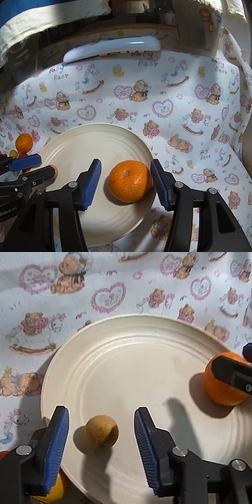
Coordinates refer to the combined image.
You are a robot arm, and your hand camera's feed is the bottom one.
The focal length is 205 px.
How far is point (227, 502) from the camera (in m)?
0.051
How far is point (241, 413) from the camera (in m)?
0.159
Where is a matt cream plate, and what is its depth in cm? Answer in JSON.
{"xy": [133, 350], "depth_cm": 20.1}
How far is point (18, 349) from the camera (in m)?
0.175
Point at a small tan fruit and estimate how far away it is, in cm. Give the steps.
Pixel: (101, 431)
Opposite edges: (86, 439), (117, 425)
Size in the image = √((117 − 86)² + (439 − 425)²) = 34 px
True size ≈ 2.2 cm
Distance from the camera = focal length × true size / size in the image = 205 × 2.2 / 34 = 13.3 cm
